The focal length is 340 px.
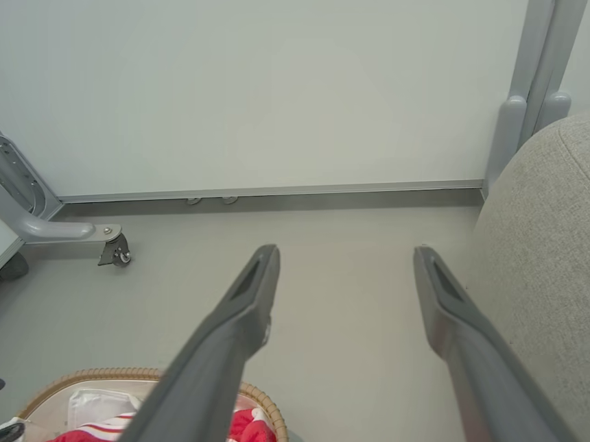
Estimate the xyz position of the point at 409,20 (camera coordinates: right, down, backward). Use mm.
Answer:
(156, -274, -447)

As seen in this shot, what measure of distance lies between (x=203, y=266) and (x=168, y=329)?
5.24 inches

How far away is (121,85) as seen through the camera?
23.37 inches

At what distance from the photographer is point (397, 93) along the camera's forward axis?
51.5 cm

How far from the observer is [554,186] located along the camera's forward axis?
23.0 centimetres

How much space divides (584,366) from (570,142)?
0.564ft

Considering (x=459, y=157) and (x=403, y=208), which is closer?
(x=459, y=157)

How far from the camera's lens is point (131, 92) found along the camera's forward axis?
0.600m

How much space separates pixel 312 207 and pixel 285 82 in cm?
27.8

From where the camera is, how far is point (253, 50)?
51.6 centimetres

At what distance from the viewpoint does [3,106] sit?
0.665 meters

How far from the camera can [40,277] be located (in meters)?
0.742

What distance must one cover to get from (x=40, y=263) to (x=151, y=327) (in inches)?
14.51

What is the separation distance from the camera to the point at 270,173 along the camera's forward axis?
66.4 cm

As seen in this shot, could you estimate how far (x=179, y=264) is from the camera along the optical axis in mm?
687

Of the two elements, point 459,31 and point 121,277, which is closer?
point 459,31

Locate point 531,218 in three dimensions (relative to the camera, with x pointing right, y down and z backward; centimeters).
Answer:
(18.3, -0.2, -24.2)

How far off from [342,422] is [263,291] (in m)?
0.408

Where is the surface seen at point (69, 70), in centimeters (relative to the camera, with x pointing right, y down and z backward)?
(-37.0, -24.8, -59.2)

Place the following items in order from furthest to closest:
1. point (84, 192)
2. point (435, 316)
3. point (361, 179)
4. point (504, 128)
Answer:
point (84, 192), point (361, 179), point (504, 128), point (435, 316)

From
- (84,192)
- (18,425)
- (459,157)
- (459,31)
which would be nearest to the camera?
(18,425)

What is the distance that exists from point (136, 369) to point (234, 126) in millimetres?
405
